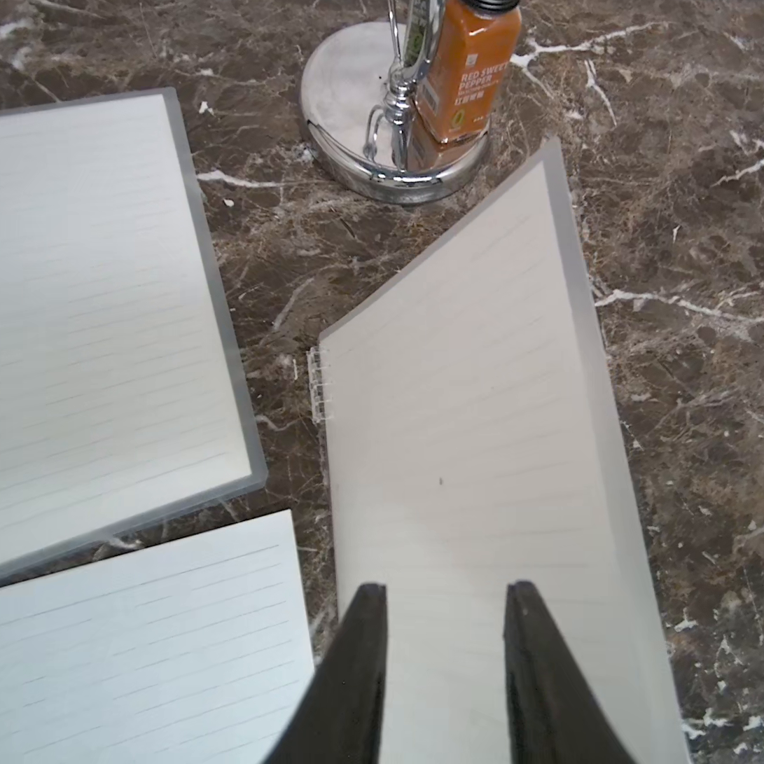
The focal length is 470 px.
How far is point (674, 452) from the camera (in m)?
0.323
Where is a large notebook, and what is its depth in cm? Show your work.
Location: (45, 412)
Edges: (5, 112), (52, 556)
Size in pixels = √((52 − 5)² + (556 − 112)²) = 446 px
Real size ≈ 25.9 cm
Distance from the camera = focal length × real size ÷ size in pixels = 470 × 25.9 ÷ 446 = 27.3 cm
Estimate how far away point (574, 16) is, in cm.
44.9
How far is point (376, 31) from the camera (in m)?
0.362
